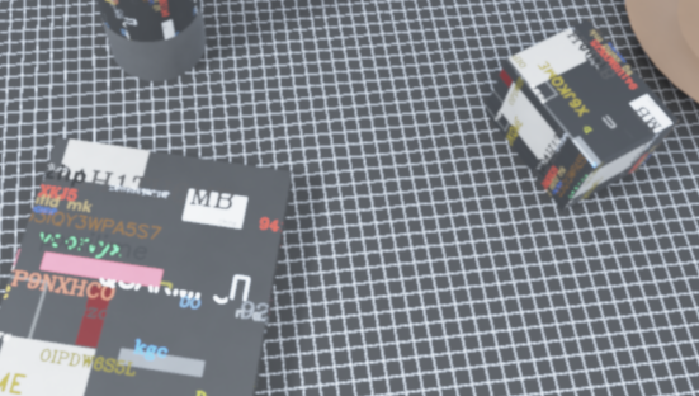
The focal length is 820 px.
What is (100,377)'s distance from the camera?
395mm

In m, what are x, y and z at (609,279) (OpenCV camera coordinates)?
(0.144, 0.045, 0.463)

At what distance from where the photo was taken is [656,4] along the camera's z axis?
1.770ft

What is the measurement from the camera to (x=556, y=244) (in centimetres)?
47.0

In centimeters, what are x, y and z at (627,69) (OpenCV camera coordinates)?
(15.3, -7.1, 45.9)

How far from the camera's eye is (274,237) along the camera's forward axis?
0.435 m

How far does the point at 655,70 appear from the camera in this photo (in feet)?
1.738

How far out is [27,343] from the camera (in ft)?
1.311

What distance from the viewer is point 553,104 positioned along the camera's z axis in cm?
44.5

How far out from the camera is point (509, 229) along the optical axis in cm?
47.2

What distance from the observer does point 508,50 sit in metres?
0.528

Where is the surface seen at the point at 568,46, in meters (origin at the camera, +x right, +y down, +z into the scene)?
(0.123, -0.085, 0.463)
